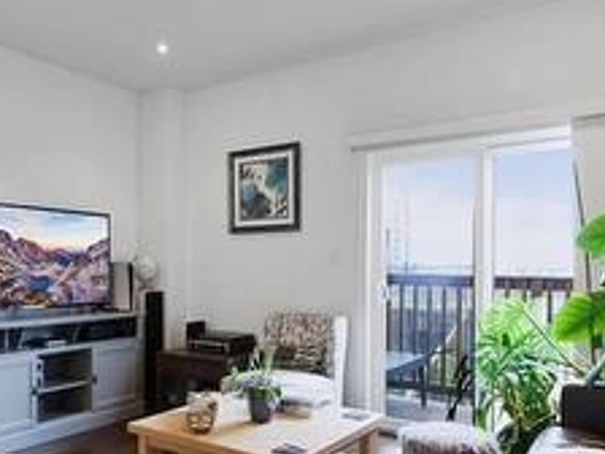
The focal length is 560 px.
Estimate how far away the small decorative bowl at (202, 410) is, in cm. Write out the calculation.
Opposite edges: (202, 391), (202, 434)
Physical span ≈ 17.2 cm
Span in pixels = 434 - 391 = 43 px
Depth = focal length * physical span / span in pixels = 560 * 17.2 / 43 = 224.0 cm
